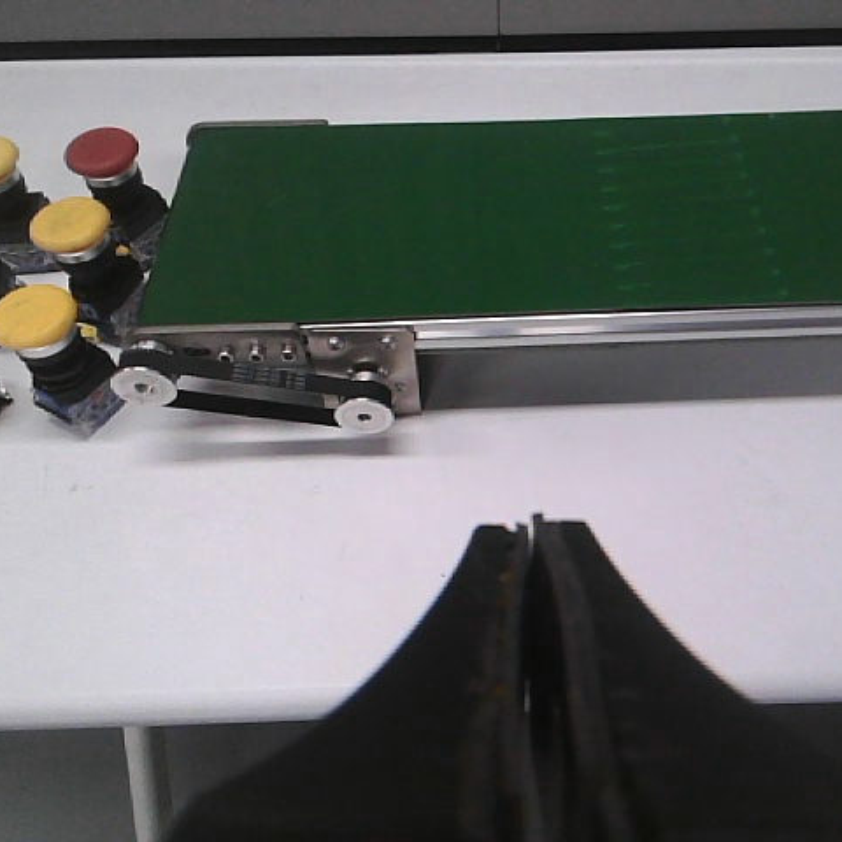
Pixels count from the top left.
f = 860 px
If this photo were printed and then turned round through a full circle, which side would the yellow button at (35,316) be on, left or right?
Answer: Left
To centre the red button at (100,153) in the photo, should the camera be panned left or right?
Answer: Left
If you covered the half of the photo that doesn't show the yellow button at (35,316), which half would stay visible, right or left?
Answer: Left
Because of the red button at (100,153), which side of the frame is the safe lane, right or left?
Answer: Right
Counting pixel rows from the top of the image, which of the yellow button at (35,316) or the red button at (100,153) has the lower row index?
Answer: The red button
